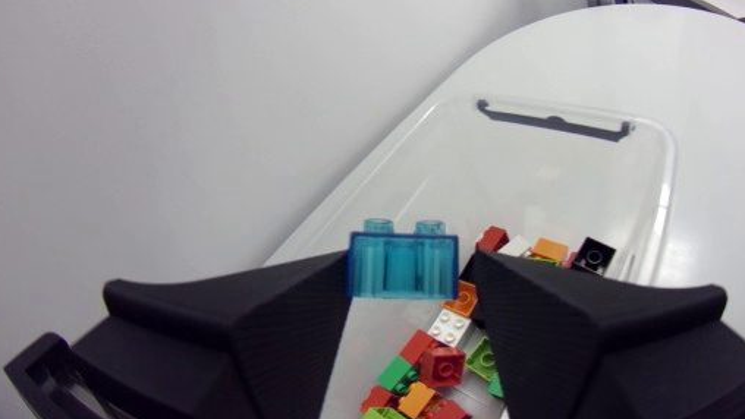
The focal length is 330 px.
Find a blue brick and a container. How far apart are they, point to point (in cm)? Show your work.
Blue brick: at (405, 260), depth: about 9.8 cm
Container: at (648, 150), depth: about 17.4 cm
Difference in the image plane: about 15.8 cm
Depth difference = 17.4 - 9.8 = 7.6 cm
Straight-line distance = sqrt(difference in the image plane^2 + depth difference^2) = sqrt(15.8^2 + 7.6^2) = 17.5 cm
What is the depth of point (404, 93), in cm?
61.1
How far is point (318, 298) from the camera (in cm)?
7.4
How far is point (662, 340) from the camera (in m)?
0.039
